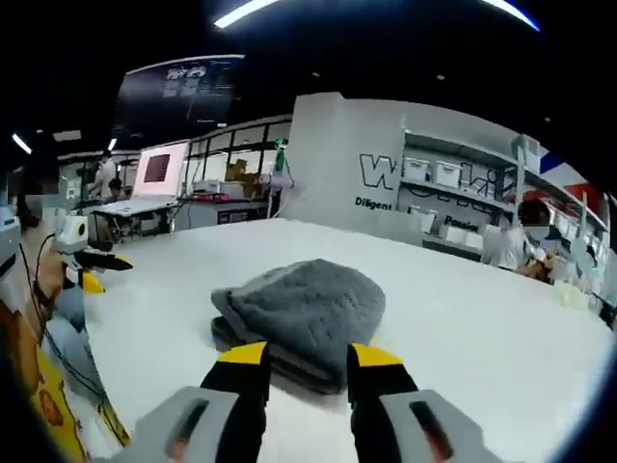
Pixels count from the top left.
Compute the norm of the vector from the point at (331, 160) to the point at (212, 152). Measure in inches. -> 138.9 inches.
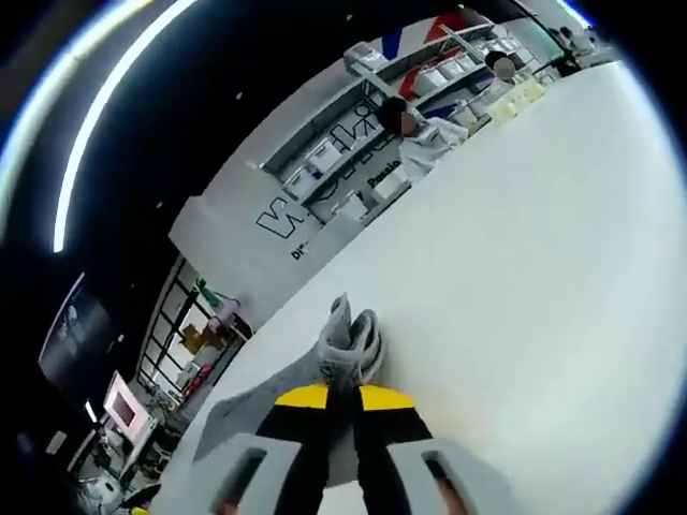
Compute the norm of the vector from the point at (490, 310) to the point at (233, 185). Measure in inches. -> 127.0 inches.
